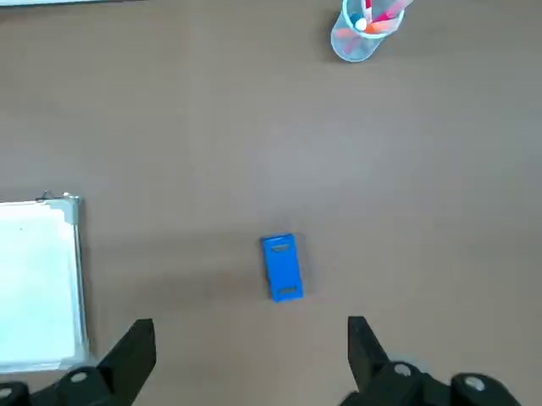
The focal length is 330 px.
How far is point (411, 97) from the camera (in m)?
0.572
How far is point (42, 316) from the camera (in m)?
0.563
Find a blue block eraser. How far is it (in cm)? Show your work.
Position in the image: (279, 247)
Edges: (277, 235), (287, 299)
Span in the image = √((287 - 277)² + (299 - 235)²) = 65 px
Physical span ≈ 11.1 cm
Depth = focal length · physical span / span in the image = 330 · 11.1 / 65 = 56.4 cm
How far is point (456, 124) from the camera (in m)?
0.575
